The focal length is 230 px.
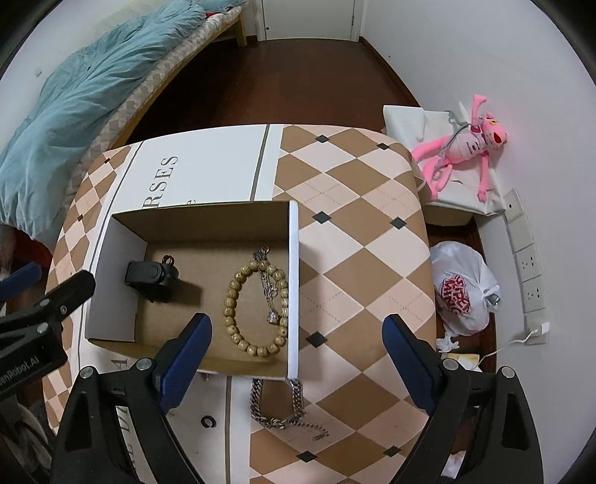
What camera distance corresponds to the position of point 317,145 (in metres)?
0.273

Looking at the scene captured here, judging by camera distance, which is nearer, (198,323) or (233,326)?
(198,323)

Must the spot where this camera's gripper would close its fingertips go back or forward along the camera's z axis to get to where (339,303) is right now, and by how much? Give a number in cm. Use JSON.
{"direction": "forward", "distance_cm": 7.5}

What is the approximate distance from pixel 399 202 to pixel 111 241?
30.5 centimetres

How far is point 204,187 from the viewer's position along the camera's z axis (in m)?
0.254

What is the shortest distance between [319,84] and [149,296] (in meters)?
1.367

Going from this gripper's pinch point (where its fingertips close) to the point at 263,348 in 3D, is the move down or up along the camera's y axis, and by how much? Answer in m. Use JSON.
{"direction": "down", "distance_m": 0.046}

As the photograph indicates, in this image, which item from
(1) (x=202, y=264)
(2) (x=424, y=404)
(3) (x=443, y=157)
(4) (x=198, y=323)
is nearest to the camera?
(2) (x=424, y=404)

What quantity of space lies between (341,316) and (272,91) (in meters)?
1.281

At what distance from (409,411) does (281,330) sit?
0.499ft

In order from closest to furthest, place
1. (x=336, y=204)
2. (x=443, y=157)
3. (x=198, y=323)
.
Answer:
(x=198, y=323) → (x=336, y=204) → (x=443, y=157)

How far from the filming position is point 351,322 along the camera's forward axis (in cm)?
19.8

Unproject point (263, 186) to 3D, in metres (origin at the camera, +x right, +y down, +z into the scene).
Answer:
(-0.037, -0.075, 0.251)

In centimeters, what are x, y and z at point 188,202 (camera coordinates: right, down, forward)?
(-12.9, -6.0, 24.9)

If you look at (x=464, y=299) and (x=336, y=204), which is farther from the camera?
(x=464, y=299)

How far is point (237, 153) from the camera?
27.2cm

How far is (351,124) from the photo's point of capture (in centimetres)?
92.9

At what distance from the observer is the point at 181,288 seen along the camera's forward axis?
0.209 metres

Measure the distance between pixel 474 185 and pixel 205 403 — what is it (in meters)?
0.832

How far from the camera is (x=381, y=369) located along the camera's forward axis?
7.11 inches

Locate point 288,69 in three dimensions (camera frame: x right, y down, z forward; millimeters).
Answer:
(-48, -1204, 1149)

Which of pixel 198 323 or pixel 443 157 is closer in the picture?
pixel 198 323

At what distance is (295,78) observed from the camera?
3.588ft

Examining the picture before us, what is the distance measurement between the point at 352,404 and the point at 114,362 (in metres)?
0.262

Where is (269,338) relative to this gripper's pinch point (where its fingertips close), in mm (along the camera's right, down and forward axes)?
(-25, 39, 64)

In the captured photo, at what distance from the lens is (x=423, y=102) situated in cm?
83.4

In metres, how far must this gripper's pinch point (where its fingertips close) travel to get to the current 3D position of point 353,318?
0.089
